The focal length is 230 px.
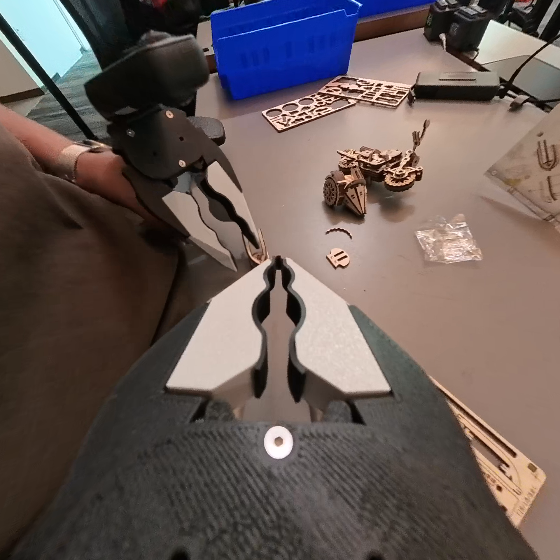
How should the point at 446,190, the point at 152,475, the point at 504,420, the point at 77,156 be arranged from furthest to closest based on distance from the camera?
the point at 446,190, the point at 77,156, the point at 504,420, the point at 152,475

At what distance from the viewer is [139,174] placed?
20.0 cm

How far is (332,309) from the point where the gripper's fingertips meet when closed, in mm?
69

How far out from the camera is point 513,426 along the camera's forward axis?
17.8cm

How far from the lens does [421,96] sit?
1.429 ft

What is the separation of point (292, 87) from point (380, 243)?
1.548 ft

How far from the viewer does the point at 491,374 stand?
0.197m

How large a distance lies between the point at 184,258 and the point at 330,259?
185 millimetres

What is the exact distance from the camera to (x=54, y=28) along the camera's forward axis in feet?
9.856

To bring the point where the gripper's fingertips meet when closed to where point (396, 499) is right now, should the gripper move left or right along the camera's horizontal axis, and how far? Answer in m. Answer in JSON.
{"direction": "right", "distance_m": 0.021}

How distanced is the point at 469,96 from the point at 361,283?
43.5 cm

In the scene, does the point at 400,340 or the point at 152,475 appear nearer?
the point at 152,475

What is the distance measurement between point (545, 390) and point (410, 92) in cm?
49.4

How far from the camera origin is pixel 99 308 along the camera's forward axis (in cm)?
17.6

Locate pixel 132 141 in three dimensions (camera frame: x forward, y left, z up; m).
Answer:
(0.193, 0.121, 0.113)

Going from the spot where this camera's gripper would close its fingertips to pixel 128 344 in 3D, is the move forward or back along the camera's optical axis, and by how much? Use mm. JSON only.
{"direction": "forward", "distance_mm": 38}

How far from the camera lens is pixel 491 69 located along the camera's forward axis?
0.463 metres

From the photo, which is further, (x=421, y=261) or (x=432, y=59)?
(x=432, y=59)

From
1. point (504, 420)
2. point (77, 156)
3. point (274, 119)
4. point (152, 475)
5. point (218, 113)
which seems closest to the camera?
point (152, 475)

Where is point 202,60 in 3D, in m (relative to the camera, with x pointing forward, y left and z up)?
(0.145, 0.048, 0.136)

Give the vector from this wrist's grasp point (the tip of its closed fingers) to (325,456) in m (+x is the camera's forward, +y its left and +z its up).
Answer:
(-0.105, -0.009, -0.050)

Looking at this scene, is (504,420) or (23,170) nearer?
(23,170)

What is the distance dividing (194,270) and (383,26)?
831mm

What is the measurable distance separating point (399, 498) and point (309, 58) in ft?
2.205

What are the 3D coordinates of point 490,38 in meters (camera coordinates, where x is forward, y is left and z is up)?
(0.536, -0.480, 0.550)

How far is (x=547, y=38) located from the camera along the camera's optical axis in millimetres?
1561

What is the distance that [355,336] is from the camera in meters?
0.080
